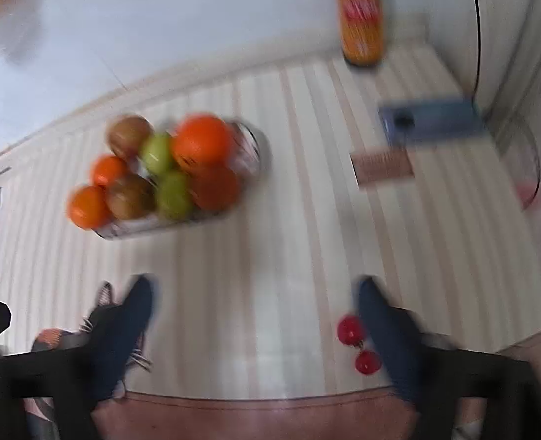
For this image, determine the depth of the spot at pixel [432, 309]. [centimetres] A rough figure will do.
It's about 28 cm away.
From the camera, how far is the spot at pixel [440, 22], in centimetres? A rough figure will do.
I'd say 39 cm.
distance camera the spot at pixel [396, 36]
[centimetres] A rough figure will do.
Maybe 42 cm.
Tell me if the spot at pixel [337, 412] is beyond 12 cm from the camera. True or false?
true
